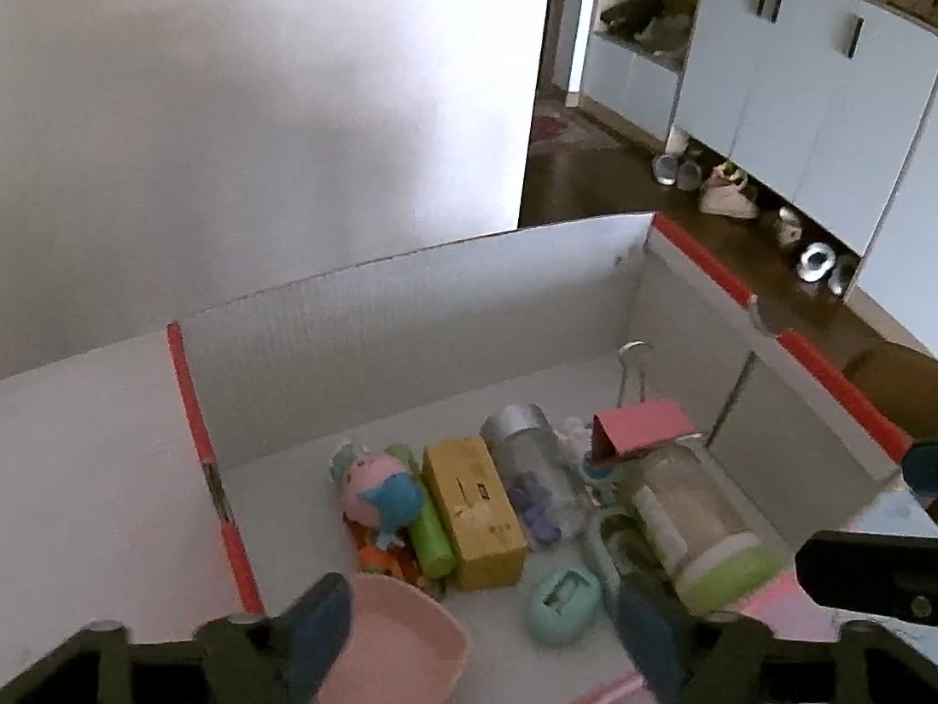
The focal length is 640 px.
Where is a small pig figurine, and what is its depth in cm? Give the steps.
Pixel: (380, 497)
Edges: (346, 518), (399, 460)
Size in the image = √((399 − 346)² + (518 − 460)²) = 79 px
Physical size ≈ 3.8 cm
Distance from the camera = focal length × physical size / size in the image = 640 × 3.8 / 79 = 30.8 cm
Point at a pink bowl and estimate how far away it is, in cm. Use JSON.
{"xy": [399, 667], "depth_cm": 27.1}
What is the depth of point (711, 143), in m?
2.21
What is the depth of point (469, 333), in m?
0.36
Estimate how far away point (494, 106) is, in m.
1.12
